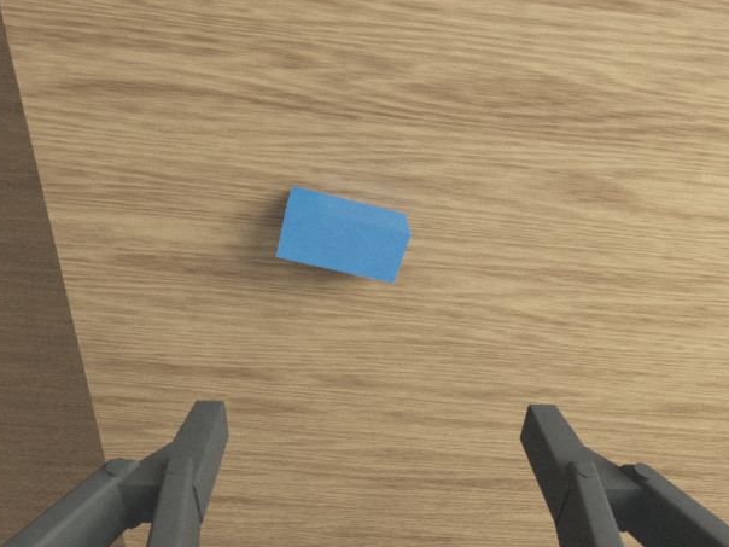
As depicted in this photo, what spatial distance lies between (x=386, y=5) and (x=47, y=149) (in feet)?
0.683

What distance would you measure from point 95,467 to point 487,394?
150.0 cm

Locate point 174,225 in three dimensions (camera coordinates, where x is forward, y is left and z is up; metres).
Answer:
(0.296, 0.121, 0.031)

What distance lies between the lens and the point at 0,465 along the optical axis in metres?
1.418

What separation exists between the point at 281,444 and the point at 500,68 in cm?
32.8

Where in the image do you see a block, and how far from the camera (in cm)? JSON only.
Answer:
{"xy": [343, 234], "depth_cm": 26.9}

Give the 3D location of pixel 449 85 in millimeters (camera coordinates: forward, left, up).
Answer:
(260, -47, 104)

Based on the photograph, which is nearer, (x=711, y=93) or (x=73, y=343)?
(x=711, y=93)

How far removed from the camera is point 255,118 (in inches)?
10.45

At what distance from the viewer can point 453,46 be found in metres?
0.251

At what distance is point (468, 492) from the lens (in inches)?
17.22

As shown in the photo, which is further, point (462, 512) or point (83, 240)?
point (462, 512)

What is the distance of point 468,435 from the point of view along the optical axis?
0.400 m

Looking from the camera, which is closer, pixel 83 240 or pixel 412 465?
pixel 83 240

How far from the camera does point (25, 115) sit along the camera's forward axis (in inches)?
10.23

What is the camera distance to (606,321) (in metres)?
0.345

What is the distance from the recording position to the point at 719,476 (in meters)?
0.437

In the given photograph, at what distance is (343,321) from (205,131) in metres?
0.155
